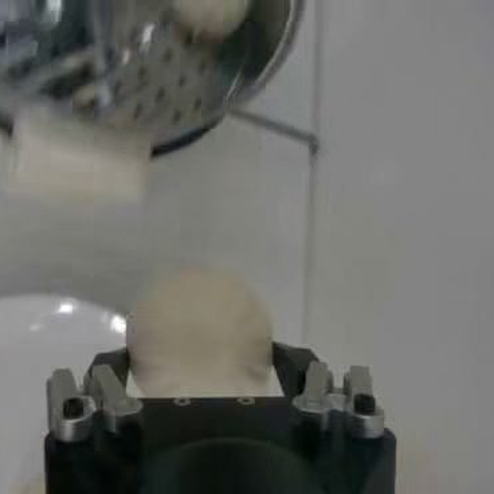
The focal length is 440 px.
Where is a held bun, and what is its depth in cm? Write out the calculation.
Pixel: (196, 324)
Endpoints: (127, 338), (272, 329)
Span in the image = √((272 − 127)² + (338 − 329)²) = 145 px
True span ≈ 7.7 cm
Depth = focal length × true span / span in the image = 440 × 7.7 / 145 = 23.4 cm
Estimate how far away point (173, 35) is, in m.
0.365
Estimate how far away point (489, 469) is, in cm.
65.6
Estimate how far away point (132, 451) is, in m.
0.142
